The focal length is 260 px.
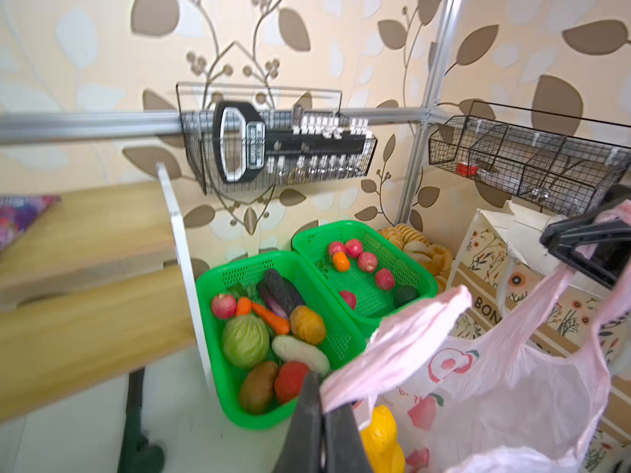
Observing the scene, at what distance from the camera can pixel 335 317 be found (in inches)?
22.06

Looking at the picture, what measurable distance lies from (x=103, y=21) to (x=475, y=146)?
0.831 m

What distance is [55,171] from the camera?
462mm

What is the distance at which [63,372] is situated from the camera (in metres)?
0.366

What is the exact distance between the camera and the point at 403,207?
101.8 centimetres

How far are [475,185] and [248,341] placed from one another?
0.749 metres

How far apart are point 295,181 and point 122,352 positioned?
37.9 centimetres

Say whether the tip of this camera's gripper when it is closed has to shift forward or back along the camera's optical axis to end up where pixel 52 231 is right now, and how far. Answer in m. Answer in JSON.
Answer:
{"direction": "forward", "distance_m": 0.228}

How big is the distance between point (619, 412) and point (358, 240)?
608 millimetres

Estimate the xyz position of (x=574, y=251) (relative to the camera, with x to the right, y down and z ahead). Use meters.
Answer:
(0.184, 0.010, 0.181)

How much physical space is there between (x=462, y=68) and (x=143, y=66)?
782 mm

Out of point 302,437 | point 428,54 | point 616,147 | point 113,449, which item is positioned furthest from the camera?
point 428,54

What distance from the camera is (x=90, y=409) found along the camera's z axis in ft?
1.576

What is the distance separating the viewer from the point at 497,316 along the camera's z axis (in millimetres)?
523

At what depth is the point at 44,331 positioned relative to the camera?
16.31 inches

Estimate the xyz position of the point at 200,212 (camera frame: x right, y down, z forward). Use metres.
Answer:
(-0.265, -0.052, 0.624)

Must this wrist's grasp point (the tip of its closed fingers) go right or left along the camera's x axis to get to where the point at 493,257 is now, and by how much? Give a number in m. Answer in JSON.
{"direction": "right", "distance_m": 0.357}

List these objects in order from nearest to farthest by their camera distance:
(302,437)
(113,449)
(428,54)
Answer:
(302,437), (113,449), (428,54)

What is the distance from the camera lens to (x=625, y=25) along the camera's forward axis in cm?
47.3

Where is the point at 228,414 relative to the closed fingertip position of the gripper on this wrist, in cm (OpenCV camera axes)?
(-13.0, 19.4, 29.9)

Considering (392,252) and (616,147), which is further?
(392,252)

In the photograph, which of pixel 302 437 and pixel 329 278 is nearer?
pixel 302 437

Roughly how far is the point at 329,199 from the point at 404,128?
0.331 meters

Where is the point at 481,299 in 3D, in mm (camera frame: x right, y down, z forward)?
(353, 125, 547)

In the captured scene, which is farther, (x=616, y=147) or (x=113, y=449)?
(x=616, y=147)

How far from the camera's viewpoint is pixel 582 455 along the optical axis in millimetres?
170

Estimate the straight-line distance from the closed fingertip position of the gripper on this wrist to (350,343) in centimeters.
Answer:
45.5
